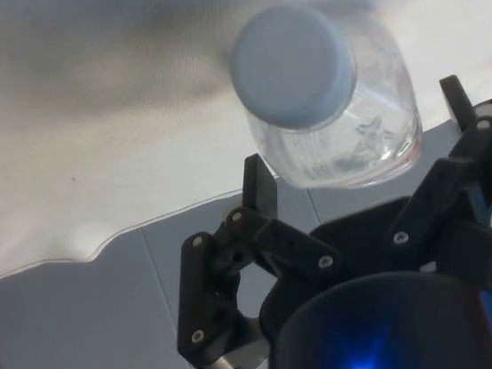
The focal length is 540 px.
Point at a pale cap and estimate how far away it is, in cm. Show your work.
Position in the image: (293, 64)
Opposite edges: (264, 11), (318, 124)
Size in the image = sqrt((318 - 264)**2 + (124 - 11)**2) = 125 px
Physical size ~ 3.3 cm
Depth = focal length * physical size / size in the image = 540 * 3.3 / 125 = 14.3 cm
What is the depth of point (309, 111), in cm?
14.3
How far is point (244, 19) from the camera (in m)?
0.185
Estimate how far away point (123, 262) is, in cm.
129.5
